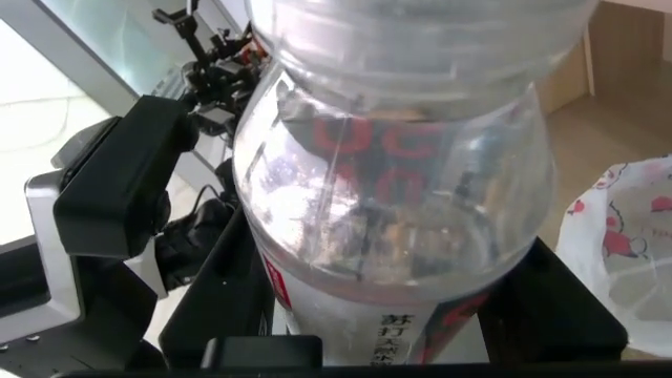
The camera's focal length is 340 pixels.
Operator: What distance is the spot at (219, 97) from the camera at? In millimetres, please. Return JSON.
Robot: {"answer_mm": 1454}
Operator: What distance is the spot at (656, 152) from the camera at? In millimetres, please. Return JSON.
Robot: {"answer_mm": 589}
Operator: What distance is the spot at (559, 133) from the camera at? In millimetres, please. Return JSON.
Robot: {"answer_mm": 739}
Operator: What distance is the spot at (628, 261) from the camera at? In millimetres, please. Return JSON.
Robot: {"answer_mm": 512}
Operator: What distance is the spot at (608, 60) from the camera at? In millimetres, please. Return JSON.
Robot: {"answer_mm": 705}
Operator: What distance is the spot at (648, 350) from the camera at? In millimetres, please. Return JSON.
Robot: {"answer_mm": 411}
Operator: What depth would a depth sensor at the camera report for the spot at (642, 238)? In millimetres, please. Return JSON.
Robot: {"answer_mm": 523}
